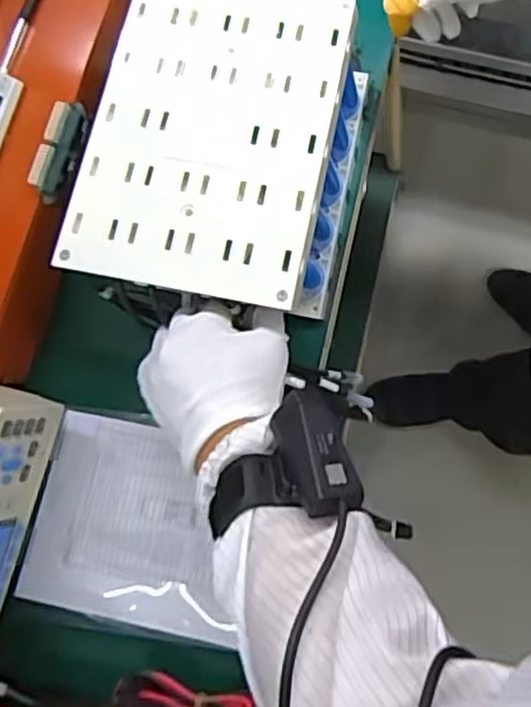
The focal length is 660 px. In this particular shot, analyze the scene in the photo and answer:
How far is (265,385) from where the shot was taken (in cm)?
47.4

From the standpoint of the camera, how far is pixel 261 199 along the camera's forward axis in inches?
18.10

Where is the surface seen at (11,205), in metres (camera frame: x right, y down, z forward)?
(-0.218, -0.136, 0.597)

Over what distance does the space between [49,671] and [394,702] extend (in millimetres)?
425

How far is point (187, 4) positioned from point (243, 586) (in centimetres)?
39.2

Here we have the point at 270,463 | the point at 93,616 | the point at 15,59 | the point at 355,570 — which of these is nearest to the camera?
the point at 355,570

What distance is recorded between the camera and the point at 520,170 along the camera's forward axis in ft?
4.54

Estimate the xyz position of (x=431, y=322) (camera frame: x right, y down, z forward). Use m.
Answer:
(0.348, -0.072, 1.365)

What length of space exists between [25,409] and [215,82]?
291 mm

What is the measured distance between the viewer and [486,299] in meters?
1.34

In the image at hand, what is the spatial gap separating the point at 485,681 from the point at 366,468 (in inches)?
42.23

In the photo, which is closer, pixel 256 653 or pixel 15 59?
pixel 256 653

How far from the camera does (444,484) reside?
53.29 inches

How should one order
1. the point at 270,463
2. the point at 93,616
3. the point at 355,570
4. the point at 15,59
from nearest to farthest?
the point at 355,570, the point at 270,463, the point at 15,59, the point at 93,616

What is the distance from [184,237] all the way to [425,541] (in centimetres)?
98.6

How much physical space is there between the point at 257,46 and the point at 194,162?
0.10m

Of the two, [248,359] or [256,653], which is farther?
[248,359]

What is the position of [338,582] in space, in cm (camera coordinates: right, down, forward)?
(4.1, 10.7, 37.6)

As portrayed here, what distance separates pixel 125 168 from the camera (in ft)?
1.58

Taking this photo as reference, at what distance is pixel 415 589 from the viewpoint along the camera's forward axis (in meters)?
0.35

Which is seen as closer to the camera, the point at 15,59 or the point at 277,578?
the point at 277,578

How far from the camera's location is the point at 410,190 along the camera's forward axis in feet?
4.64

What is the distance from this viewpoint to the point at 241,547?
0.41 m
